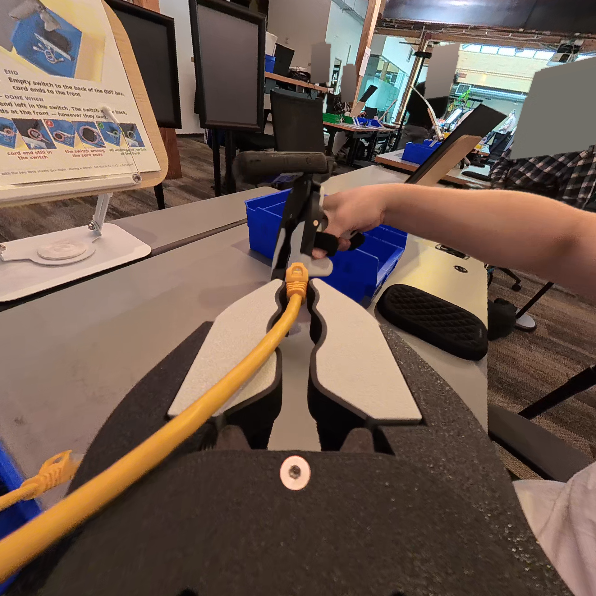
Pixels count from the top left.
Is the camera closer to the grey table near (96, 322) than to the blue divided bin near (358, 271)? Yes or no? Yes.
Where along the depth axis is the spot at pixel (574, 18), counting from the camera? I need it in mm. 3654 millimeters.
How far does the blue divided bin near (358, 271) sit from the white stand near (64, 245)? I need it in mm. 503 millimeters.
I'd like the distance from the camera to the spot at pixel (202, 194). I need it in mm. 2688 millimeters.
